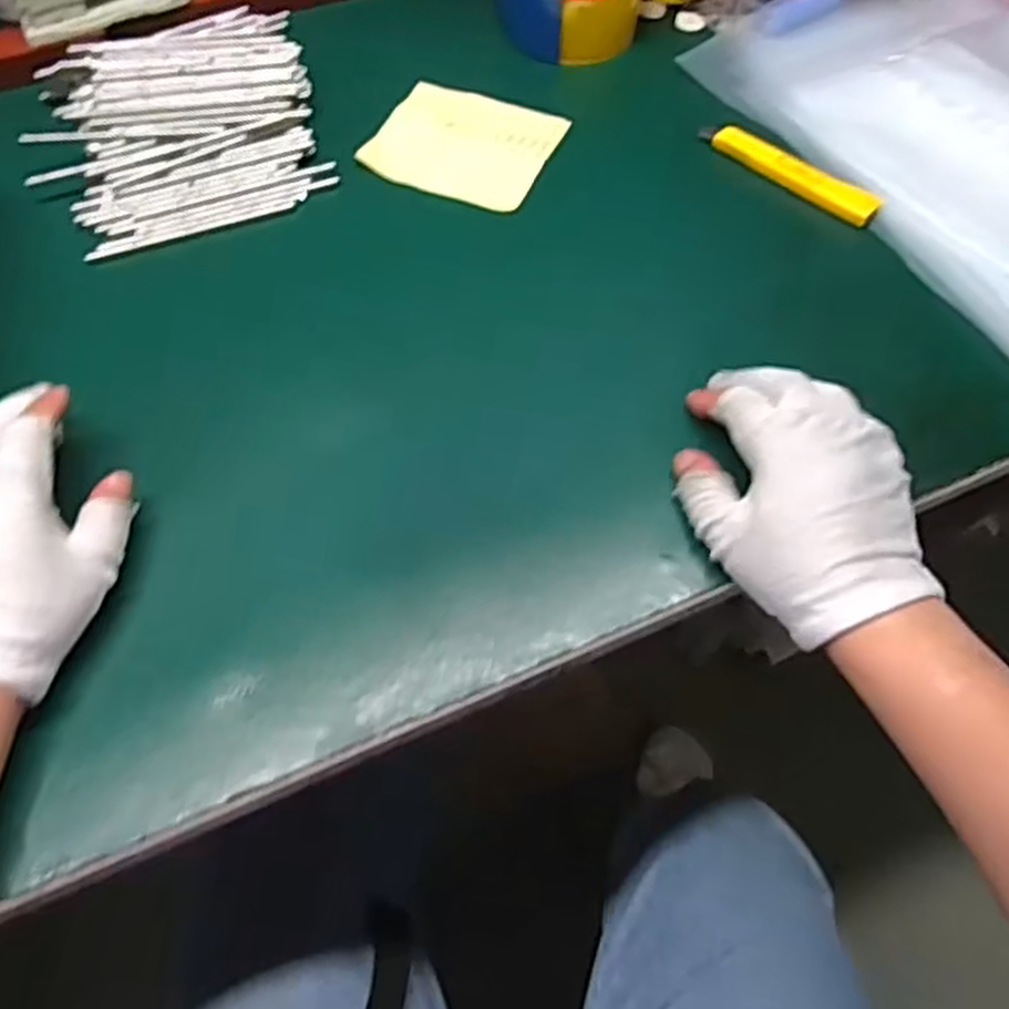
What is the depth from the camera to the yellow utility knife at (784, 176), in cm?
55.5
